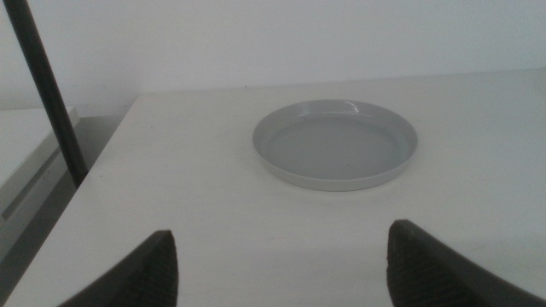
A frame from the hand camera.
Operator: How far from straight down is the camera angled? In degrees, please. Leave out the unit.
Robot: 59
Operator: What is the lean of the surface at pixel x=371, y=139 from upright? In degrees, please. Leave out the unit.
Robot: 90
